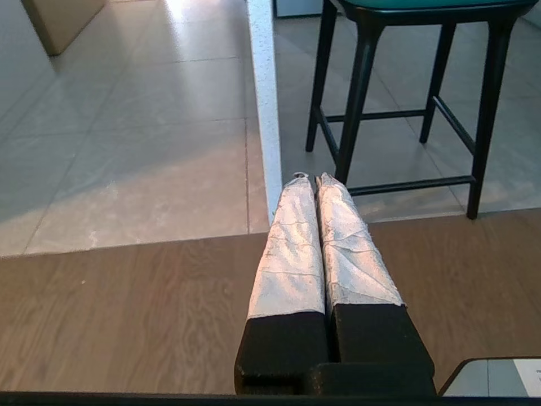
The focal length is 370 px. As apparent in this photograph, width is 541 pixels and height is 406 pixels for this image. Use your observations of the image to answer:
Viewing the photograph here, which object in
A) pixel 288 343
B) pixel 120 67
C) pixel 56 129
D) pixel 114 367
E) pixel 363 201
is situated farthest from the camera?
pixel 120 67

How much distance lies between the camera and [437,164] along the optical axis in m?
1.176

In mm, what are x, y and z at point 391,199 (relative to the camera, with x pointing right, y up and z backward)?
(361, 10, -1074)

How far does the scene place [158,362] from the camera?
77.3cm

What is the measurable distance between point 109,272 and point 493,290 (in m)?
0.948

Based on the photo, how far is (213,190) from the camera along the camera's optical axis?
45.10 inches

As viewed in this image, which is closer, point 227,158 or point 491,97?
point 491,97

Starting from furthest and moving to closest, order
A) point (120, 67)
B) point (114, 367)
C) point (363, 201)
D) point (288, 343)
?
1. point (120, 67)
2. point (363, 201)
3. point (114, 367)
4. point (288, 343)

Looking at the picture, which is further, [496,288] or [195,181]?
[195,181]

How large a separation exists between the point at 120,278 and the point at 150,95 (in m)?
0.973

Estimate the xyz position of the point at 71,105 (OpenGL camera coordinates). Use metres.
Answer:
(-0.853, 0.421, -1.594)

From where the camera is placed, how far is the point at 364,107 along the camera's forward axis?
4.793ft

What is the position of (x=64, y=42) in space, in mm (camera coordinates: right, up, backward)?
(-1152, 902, -2076)

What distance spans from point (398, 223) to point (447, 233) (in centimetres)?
13.0

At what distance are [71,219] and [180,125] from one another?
1.768 ft

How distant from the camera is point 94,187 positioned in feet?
3.898

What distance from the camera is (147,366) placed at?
76.7cm

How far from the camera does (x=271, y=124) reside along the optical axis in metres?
0.788

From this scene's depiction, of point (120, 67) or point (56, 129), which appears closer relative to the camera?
point (56, 129)

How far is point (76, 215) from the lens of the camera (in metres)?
1.104

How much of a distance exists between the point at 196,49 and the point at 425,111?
1303 mm

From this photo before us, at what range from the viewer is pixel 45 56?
5.653 ft

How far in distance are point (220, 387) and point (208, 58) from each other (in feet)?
5.256
